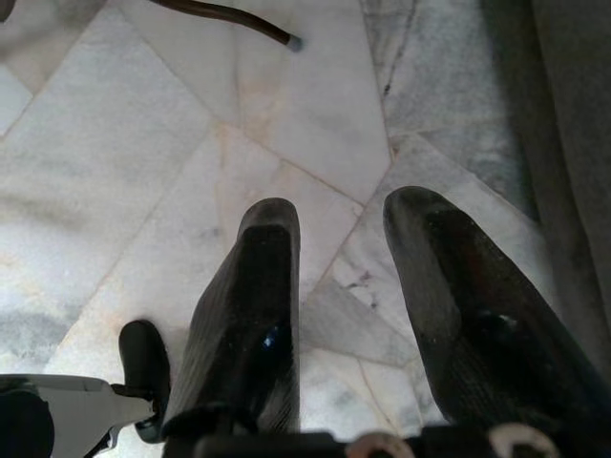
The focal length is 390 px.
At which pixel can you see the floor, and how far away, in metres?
(114, 172), 0.692 metres

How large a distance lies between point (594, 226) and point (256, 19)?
1.886ft

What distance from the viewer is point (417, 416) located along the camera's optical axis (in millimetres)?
622

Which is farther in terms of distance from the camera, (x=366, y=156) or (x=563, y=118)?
(x=366, y=156)

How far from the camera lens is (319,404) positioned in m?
0.636

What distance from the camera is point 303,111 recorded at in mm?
698

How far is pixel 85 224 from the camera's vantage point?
680mm

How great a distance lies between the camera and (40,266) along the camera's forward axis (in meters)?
0.673

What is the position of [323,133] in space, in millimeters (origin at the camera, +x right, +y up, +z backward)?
(35, 169, -692)

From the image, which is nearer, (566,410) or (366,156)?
(566,410)

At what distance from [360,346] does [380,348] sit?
0.033 meters

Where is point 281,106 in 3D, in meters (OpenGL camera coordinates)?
(-0.041, 0.220, -0.700)

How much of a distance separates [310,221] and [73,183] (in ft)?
1.428

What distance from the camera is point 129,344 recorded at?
2.047 ft

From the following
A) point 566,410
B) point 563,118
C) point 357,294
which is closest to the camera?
point 566,410

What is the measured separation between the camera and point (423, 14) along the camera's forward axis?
72.2cm

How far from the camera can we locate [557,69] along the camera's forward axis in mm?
436

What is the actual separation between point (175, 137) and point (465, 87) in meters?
0.537
